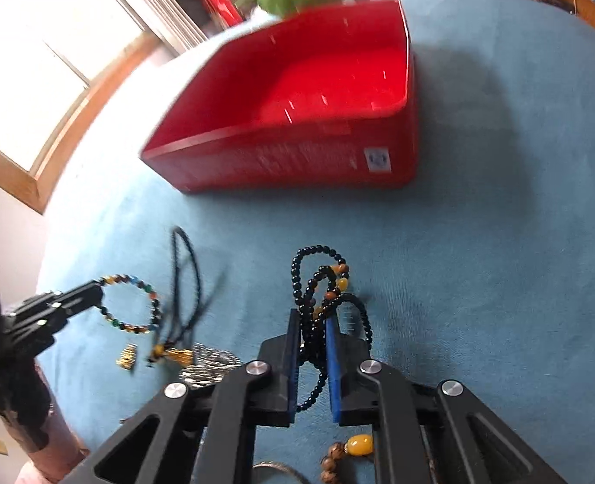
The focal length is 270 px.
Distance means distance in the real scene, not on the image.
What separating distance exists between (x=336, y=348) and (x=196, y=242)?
0.184 meters

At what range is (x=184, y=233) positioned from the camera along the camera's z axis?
0.240 m

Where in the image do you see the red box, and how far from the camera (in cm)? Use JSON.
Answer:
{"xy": [295, 96], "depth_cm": 26.6}

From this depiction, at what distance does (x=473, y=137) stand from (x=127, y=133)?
2.140 ft

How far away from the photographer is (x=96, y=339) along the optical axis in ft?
0.847

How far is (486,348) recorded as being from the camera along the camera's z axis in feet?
0.373

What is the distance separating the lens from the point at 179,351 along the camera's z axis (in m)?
0.192

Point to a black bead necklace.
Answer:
[318,291]

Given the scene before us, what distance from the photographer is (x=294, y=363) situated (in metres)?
0.082

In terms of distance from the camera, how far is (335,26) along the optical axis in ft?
0.802

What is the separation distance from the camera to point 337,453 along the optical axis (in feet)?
0.384

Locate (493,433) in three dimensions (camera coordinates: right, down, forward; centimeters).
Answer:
(4.9, 4.8, 4.0)

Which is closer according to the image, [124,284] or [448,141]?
[448,141]

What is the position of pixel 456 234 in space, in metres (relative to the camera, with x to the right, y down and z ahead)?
(0.099, -0.005, 0.146)

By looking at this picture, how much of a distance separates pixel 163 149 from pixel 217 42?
57.2 centimetres

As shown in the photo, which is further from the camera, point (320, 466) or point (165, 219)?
point (165, 219)

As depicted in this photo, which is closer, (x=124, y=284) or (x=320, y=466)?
(x=320, y=466)

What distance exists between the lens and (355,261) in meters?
0.167

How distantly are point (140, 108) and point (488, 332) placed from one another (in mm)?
784
